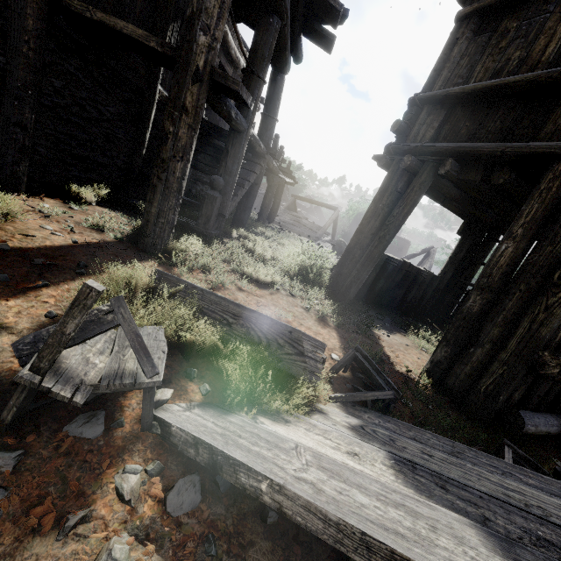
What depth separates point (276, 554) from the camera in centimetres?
121

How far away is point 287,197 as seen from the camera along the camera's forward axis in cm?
4566

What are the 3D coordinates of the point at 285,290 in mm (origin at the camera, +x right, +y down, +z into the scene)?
(82, 171, 4754)

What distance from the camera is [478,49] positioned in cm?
433

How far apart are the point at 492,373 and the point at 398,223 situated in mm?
2665

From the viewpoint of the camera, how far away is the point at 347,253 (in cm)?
559

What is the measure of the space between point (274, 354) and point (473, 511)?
1.49m

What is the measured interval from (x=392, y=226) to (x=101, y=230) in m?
4.52

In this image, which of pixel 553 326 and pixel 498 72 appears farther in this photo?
pixel 498 72

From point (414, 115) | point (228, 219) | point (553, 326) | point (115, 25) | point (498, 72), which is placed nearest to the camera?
point (553, 326)

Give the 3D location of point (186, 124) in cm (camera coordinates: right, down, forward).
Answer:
(-116, -193, 347)

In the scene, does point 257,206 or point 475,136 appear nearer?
point 475,136

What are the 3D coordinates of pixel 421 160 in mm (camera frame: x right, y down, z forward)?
(2335, -1986, 4656)

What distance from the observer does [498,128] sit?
148 inches

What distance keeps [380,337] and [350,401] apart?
228 cm

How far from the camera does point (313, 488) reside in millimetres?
1113

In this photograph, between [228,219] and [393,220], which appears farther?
[228,219]

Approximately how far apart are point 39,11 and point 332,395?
18.1 ft

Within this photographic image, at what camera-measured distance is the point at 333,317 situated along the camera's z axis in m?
4.33

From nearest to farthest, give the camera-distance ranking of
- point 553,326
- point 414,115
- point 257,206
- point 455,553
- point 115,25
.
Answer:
point 455,553 → point 553,326 → point 115,25 → point 414,115 → point 257,206

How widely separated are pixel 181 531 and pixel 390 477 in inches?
37.5

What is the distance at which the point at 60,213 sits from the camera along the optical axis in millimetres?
3959

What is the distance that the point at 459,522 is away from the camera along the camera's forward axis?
3.44 ft
